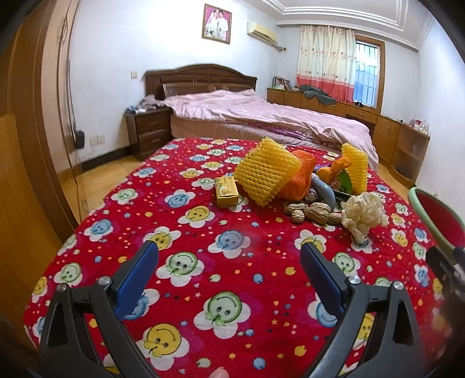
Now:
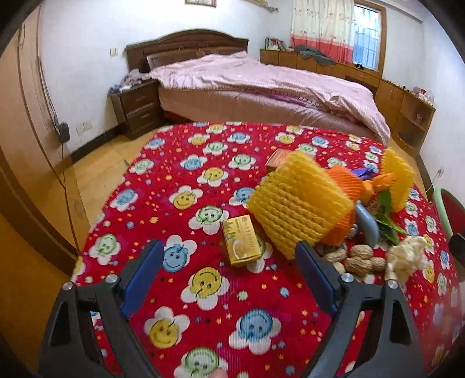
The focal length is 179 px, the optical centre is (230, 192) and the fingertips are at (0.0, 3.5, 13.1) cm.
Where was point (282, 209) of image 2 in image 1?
[254, 171]
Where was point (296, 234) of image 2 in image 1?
[263, 183]
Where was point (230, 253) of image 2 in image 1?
[217, 193]
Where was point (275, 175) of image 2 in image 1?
[251, 153]
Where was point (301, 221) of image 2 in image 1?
[266, 175]
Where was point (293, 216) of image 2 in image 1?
[261, 173]
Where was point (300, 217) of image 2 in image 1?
[266, 173]
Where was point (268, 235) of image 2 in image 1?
[245, 190]
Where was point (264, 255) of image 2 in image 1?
[241, 203]
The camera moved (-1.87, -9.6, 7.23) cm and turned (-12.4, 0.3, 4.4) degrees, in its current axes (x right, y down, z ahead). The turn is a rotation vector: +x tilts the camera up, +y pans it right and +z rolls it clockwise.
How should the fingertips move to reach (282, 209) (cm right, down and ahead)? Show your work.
In image 1: (254, 171)
Lens distortion: small
Corrected for the turn = (254, 171) rotated by (12.4, -0.3, -4.4) degrees = (251, 128)
Parallax in y = 128 − 209 = -81 px
Pixels from centre = 128 − 192 = -64 px
Depth = (focal length × move down − pixels from centre × move ahead) / parallax = (179 × (-9.6) − (-64) × 7.23) / (-81) = (-1718.4 − (-462.72)) / (-81) = -1255.68 / (-81) = 15.5 cm
Right of the camera = (x − centre x) × depth / focal length = (282 − 230) × 15.5 / 179 = 4.5 cm
Down from the camera = (y − centre y) × depth / focal length = (209 − 192) × 15.5 / 179 = 1.5 cm
From the fingertips = (right, down, depth) − fingertips = (4.5, 1.5, 15.5) − (0.0, 3.5, 13.1) = (4.5, -2.0, 2.4) cm
Between the fingers? no
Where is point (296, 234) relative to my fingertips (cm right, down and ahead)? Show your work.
In image 1: (263, 183)
Lens distortion: small
Corrected for the turn = (263, 183) rotated by (12.4, -0.3, -4.4) degrees = (261, 141)
Parallax in y = 141 − 234 = -93 px
Pixels from centre = 141 − 192 = -51 px
Depth = (focal length × move down − pixels from centre × move ahead) / parallax = (179 × (-9.6) − (-51) × 7.23) / (-93) = (-1718.4 − (-368.73)) / (-93) = -1349.67 / (-93) = 14.5 cm
Right of the camera ≈ 5.7 cm
Down from the camera ≈ 3.7 cm
From the fingertips = (right, down, depth) − fingertips = (5.7, 3.7, 14.5) − (0.0, 3.5, 13.1) = (5.7, 0.2, 1.4) cm
Between the fingers? no
